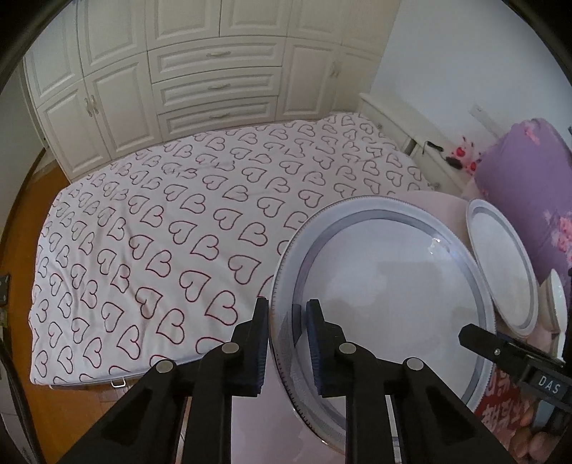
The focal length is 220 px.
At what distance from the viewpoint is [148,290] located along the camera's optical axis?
557 mm

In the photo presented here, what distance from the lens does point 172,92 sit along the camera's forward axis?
2.845 ft

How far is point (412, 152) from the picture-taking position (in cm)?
97.0

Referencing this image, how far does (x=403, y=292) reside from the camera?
17.0 cm

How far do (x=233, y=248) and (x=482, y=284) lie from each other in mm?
614

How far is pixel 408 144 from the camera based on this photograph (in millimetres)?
964

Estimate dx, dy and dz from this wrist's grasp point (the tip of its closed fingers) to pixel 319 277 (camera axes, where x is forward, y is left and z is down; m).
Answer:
(0.019, -0.019, -0.015)

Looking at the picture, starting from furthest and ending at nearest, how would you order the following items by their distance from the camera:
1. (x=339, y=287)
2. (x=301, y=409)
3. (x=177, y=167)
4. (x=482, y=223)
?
1. (x=177, y=167)
2. (x=482, y=223)
3. (x=339, y=287)
4. (x=301, y=409)

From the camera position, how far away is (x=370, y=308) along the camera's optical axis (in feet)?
0.52

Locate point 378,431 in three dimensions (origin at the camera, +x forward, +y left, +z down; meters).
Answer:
(0.041, -0.023, 0.047)

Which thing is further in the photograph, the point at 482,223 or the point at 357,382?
the point at 482,223

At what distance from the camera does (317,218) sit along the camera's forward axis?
0.15 metres

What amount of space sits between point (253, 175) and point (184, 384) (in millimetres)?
826

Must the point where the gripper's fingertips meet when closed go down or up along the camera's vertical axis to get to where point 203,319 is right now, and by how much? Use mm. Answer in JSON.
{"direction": "down", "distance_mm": 154}

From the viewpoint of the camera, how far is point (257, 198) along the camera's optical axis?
0.77 meters

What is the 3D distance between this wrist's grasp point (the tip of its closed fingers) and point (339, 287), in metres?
0.04

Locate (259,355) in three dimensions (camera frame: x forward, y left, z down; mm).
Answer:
(82, 12, 42)

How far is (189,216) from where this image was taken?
69.7 cm

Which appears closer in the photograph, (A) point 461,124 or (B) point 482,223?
(B) point 482,223

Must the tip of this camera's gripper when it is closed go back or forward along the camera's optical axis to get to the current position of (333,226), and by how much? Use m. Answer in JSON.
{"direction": "forward", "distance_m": 0.028}

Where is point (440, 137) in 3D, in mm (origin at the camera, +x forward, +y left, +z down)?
(996, -862, -629)

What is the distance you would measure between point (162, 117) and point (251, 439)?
1.37 m

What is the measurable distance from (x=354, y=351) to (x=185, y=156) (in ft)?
3.26

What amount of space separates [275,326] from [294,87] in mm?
1430

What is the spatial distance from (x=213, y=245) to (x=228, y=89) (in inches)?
36.42

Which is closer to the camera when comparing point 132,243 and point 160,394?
point 160,394

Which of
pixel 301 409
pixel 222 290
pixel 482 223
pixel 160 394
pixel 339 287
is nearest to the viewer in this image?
pixel 160 394
